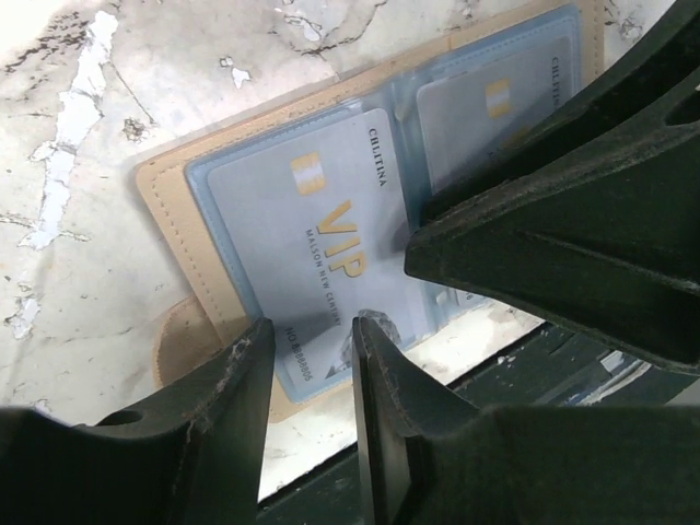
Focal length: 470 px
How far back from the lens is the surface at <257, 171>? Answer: 0.129 meters
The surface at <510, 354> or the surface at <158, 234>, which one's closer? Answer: the surface at <158, 234>
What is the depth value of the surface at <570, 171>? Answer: 0.111 meters
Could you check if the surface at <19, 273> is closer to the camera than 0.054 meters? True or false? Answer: false
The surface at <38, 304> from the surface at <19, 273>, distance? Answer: 0.010 meters
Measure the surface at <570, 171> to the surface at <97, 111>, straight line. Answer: 0.114 meters
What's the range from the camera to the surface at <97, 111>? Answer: 0.114 meters
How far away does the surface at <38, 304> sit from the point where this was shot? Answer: 0.124 meters
